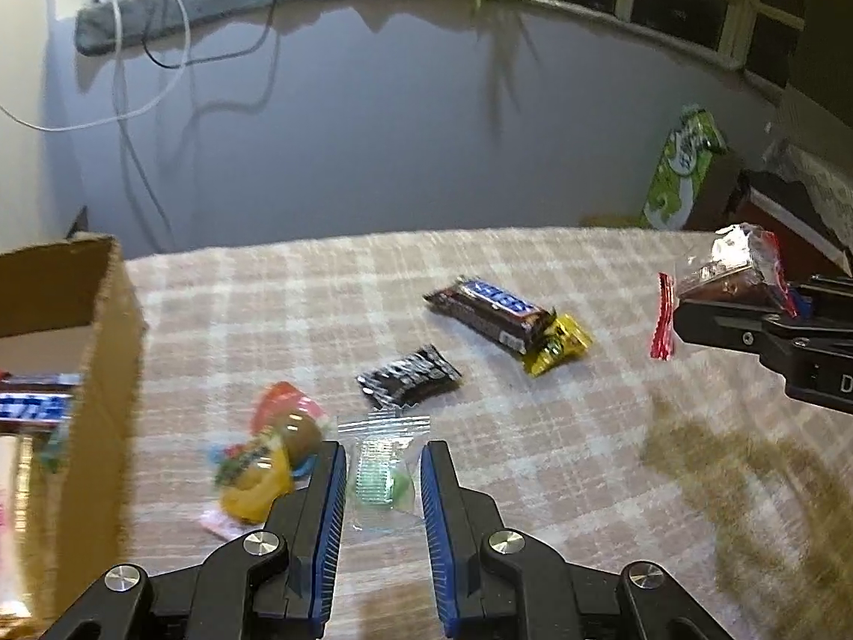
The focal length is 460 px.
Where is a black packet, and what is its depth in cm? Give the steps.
Pixel: (408, 375)
Opposite edges: (368, 398), (450, 362)
Size in pixels = sqrt((450 - 368)**2 + (398 - 362)**2) = 90 px
Actual size ~ 4.9 cm
Depth = focal length * actual size / size in pixels = 460 * 4.9 / 90 = 25.0 cm
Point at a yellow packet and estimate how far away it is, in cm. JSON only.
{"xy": [560, 344], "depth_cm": 25.7}
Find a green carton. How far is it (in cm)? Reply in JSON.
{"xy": [683, 168], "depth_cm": 75.9}
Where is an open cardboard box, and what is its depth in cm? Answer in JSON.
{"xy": [116, 349], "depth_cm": 19.3}
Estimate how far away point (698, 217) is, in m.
0.81
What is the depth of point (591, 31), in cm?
59.6
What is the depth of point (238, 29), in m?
0.51
